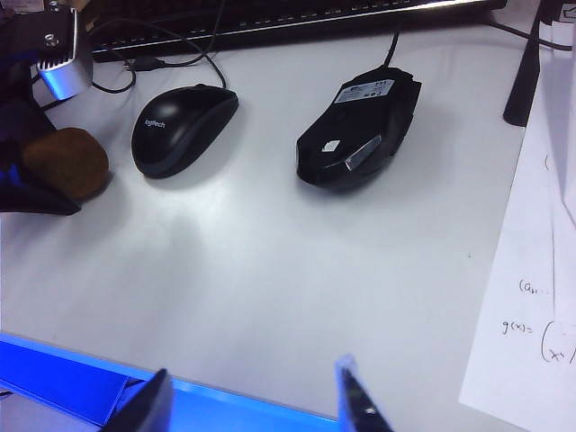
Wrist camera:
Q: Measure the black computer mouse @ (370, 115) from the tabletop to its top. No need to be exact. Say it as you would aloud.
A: two inches
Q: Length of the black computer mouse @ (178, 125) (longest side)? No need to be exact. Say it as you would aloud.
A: four inches
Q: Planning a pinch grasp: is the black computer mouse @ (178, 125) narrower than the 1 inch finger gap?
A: no
